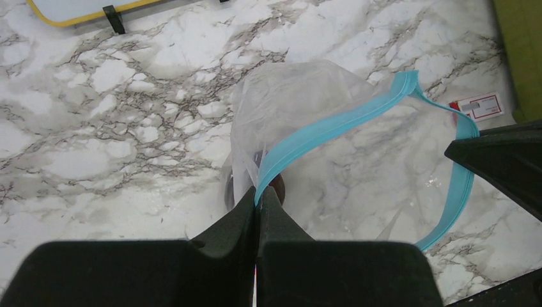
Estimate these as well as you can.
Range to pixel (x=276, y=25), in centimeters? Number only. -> 40
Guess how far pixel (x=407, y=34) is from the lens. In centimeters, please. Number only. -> 42
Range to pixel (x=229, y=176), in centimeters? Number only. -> 38
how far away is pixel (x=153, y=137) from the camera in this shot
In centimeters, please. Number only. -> 37
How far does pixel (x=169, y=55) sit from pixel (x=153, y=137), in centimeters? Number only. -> 12
